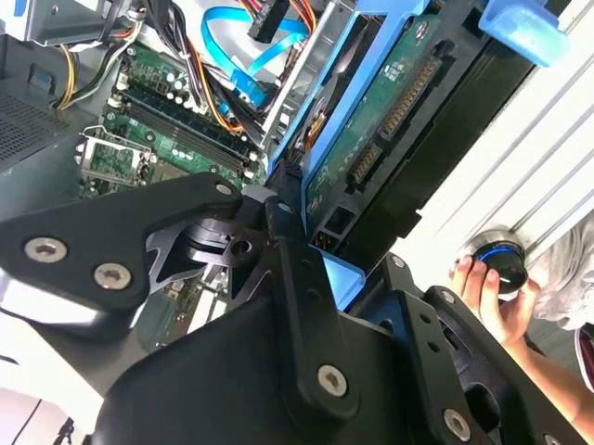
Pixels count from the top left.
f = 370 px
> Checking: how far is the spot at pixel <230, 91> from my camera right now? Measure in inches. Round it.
Close to 13 inches.
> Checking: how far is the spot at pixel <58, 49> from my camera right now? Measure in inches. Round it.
Close to 14 inches.
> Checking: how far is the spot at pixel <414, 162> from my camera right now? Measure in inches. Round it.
Close to 5 inches.
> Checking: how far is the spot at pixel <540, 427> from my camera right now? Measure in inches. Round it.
Close to 3 inches.
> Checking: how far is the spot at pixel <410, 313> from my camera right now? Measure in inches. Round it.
Close to 4 inches.
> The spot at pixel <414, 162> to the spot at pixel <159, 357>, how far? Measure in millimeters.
roughly 90 millimeters
